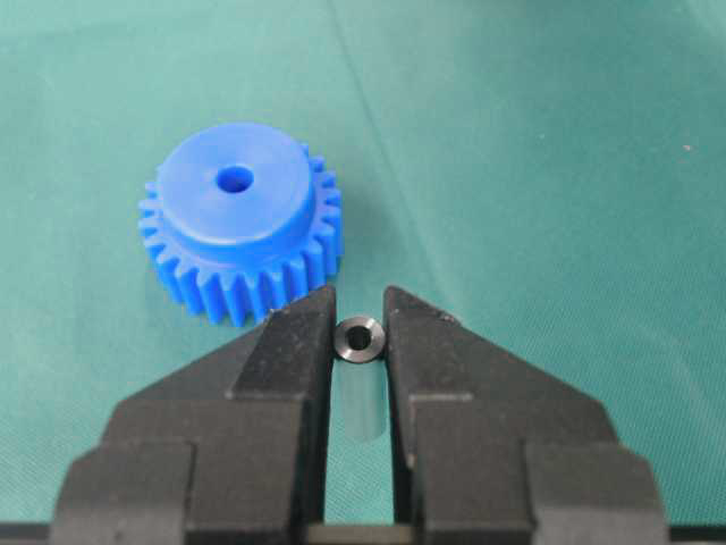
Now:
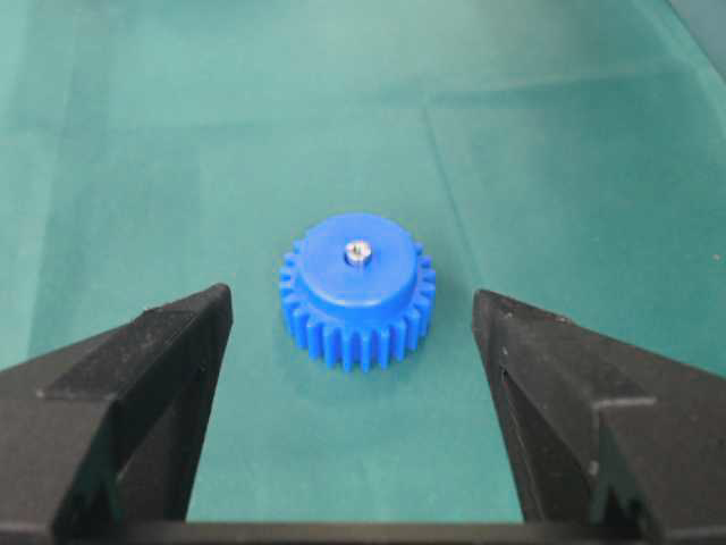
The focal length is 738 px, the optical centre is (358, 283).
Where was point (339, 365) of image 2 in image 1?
[227, 319]
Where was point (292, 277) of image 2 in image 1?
[155, 212]
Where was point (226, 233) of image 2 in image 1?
[81, 163]
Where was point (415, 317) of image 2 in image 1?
[317, 251]
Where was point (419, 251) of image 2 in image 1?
[318, 167]
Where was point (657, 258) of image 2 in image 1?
[616, 154]
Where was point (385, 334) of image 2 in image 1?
[277, 277]
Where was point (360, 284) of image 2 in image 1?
[240, 216]
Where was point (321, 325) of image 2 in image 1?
[194, 272]
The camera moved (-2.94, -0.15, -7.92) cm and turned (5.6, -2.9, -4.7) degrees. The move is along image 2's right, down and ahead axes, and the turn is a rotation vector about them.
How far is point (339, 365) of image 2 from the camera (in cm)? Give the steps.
Same point in image 1: (227, 319)
Lens distortion: small
With the camera's turn undone = (227, 319) rotated by (-5.6, 2.9, 4.7) degrees = (259, 382)
Parallax in x = 259 - 339 = -80 px
Pixels from centre = 259 - 358 = -99 px
Depth = (focal length * move right - pixels from centre * move ahead) / parallax = (738 * (-2.94) - (-99) * (-7.92)) / (-80) = (-2169.72 - 784.08) / (-80) = -2953.8 / (-80) = 36.9 cm
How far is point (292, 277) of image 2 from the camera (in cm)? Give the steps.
Same point in image 1: (155, 212)
Lens distortion: small
With the camera's turn undone = (155, 212) rotated by (-5.6, 2.9, 4.7) degrees = (199, 270)
Parallax in x = 199 - 292 = -93 px
Pixels from centre = 199 - 358 = -159 px
Depth = (focal length * move right - pixels from centre * move ahead) / parallax = (738 * (-2.94) - (-159) * (-7.92)) / (-93) = (-2169.72 - 1259.28) / (-93) = -3429 / (-93) = 36.9 cm
